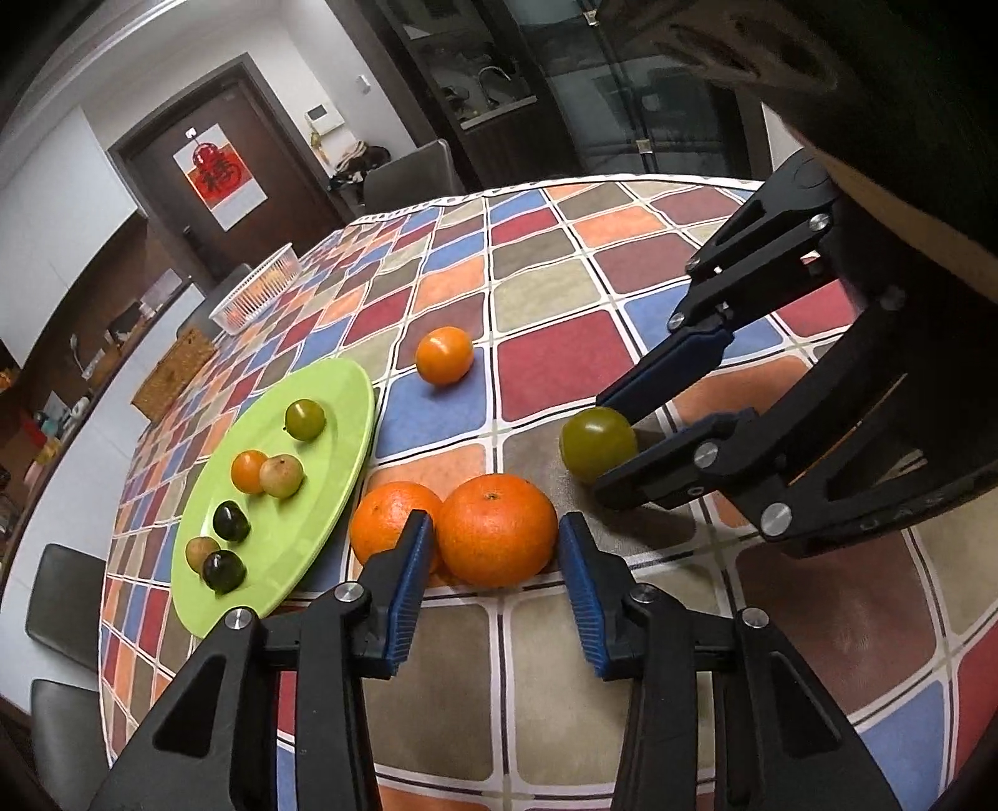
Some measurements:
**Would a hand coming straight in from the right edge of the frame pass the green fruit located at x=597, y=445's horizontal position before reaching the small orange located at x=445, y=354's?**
yes

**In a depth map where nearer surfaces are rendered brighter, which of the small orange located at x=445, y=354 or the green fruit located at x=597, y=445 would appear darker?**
the small orange

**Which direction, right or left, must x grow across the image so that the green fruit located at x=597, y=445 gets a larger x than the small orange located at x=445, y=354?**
right

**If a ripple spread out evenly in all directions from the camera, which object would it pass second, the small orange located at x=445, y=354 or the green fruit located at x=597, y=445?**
the small orange

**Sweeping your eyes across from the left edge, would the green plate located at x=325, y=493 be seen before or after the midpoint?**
before

